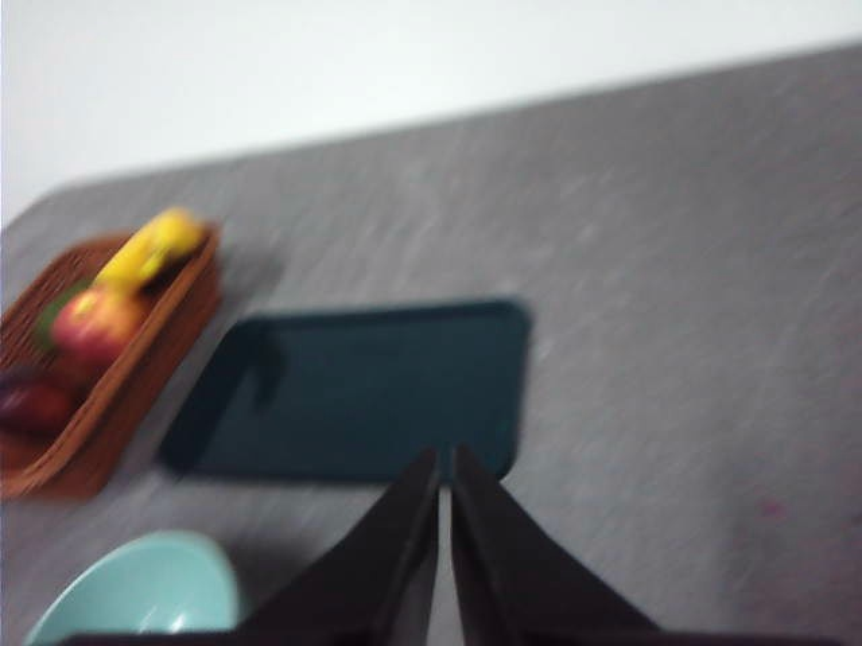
Query: fingertips to the teal bowl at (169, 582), full move in tool frame pls
Use inches. Use signs: + is left and down and forward.
Result: (+6.0, +7.4, +6.4)
Query: How deep is the wicker basket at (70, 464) relative to the fingertips, in the gripper's pointing direction (inches)?
Result: 9.7
Query: Quick one: lateral offset from the jaws to the wicker basket (inches)? Positive means left.
Result: +9.9
